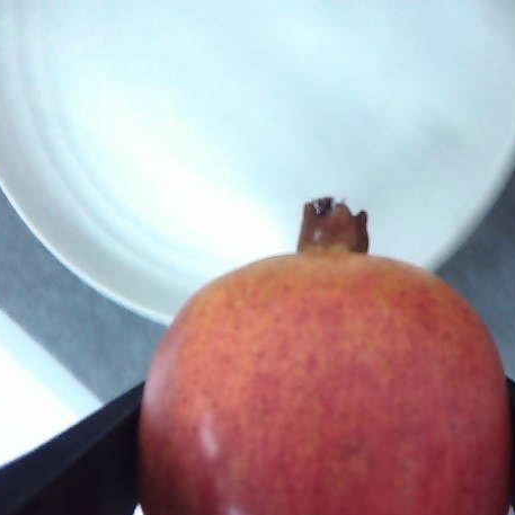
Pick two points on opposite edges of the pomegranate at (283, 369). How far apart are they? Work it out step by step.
True size ≈ 6.6 cm
Opposite edges: (150, 369), (502, 369)
Size in pixels = 502 - 150 = 352 px
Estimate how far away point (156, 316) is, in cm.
18.6
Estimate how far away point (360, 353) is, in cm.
8.1
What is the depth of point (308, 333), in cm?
8.3
